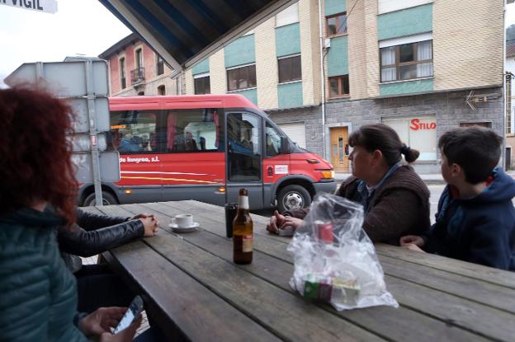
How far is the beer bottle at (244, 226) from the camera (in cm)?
169.3
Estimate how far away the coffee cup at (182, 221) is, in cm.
249.1
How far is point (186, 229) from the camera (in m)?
2.459
